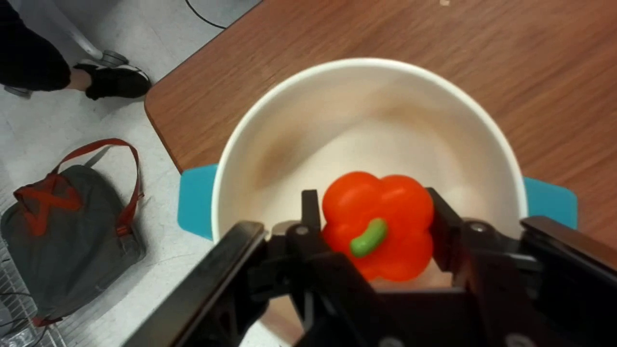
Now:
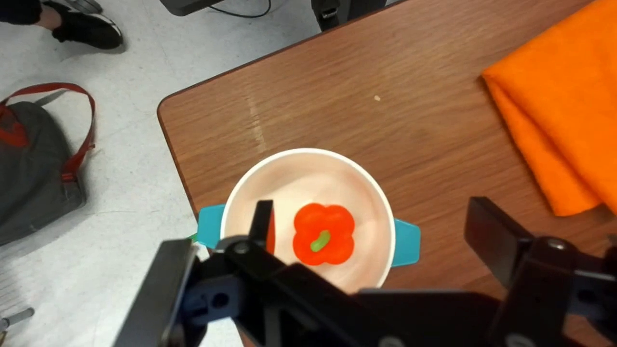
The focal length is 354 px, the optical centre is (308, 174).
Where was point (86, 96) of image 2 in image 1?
[128, 148]
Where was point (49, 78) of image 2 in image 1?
[93, 138]
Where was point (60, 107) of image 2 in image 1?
[108, 164]
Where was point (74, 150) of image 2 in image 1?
[126, 203]
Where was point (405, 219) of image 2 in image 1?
[539, 177]
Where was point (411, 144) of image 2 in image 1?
[519, 56]
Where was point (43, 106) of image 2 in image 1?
[92, 166]
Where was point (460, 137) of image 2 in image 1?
[604, 21]
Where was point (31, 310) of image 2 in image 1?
out of view
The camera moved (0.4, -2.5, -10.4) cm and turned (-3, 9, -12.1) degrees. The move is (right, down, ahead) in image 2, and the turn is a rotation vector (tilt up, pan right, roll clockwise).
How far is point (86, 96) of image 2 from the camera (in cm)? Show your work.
Same point in image 1: (128, 148)
Lens distortion: small
Corrected for the turn = (128, 148) rotated by (3, -9, 12.1) degrees = (63, 78)
Shift in x = 63 - 86 = -23 px
Pixels from centre = 63 - 308 = -245 px
Depth = (focal length × move right - pixels from centre × move ahead) / shift = (354 × 0.4 - (-245) × (-10.4)) / (-23) = (141.6 - 2548) / (-23) = -2406.4 / (-23) = 104.6 cm
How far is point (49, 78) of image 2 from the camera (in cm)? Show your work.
Same point in image 1: (93, 138)
Lens distortion: small
Corrected for the turn = (93, 138) rotated by (3, -9, 12.1) degrees = (22, 57)
Shift in x = 22 - 49 = -27 px
Pixels from centre = 22 - 308 = -286 px
Depth = (focal length × move right - pixels from centre × move ahead) / shift = (354 × 0.4 - (-286) × (-10.4)) / (-27) = (141.6 - 2974.4) / (-27) = -2832.8 / (-27) = 104.9 cm
